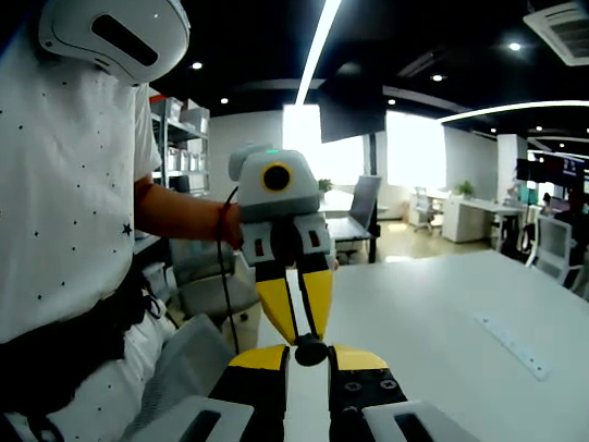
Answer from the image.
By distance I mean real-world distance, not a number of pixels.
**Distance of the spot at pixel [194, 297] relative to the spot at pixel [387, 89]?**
4.29 m

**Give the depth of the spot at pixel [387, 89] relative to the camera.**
3.49 m

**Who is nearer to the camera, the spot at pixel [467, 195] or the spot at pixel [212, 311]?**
the spot at pixel [212, 311]

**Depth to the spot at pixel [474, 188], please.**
3.37 m

